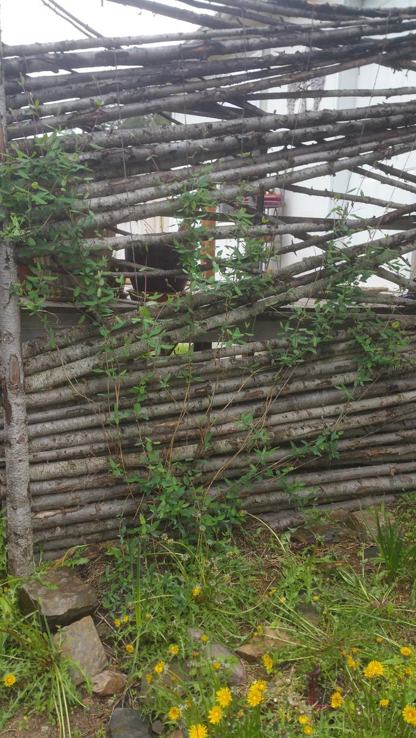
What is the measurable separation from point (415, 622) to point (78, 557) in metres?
1.61

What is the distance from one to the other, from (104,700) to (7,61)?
283cm

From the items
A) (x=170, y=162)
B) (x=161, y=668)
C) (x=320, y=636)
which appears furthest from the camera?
(x=170, y=162)

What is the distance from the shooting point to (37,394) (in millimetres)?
2684

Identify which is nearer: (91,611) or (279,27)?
(91,611)

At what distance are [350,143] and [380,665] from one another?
2.70 m

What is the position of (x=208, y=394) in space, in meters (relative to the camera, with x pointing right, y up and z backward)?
(0.00, -0.14, -2.94)

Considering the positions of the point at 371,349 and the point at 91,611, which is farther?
the point at 371,349

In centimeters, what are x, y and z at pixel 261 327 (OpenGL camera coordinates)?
(32, 25, -324)

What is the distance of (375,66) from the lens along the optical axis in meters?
5.18

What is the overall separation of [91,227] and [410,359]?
2009mm

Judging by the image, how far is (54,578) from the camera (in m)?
2.50

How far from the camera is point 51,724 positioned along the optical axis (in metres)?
2.06

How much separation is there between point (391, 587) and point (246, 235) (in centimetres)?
186

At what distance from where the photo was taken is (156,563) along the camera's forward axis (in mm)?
2604

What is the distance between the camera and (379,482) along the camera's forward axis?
3.27m

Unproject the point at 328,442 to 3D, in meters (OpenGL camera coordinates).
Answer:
(0.68, -0.42, -3.09)

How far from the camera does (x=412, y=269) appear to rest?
420cm

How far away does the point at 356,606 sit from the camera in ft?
7.95

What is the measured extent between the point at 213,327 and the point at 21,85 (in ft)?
4.81

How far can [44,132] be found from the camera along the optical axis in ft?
8.51

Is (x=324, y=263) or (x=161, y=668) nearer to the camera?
(x=161, y=668)

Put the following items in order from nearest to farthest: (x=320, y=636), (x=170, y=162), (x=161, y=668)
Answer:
(x=161, y=668)
(x=320, y=636)
(x=170, y=162)
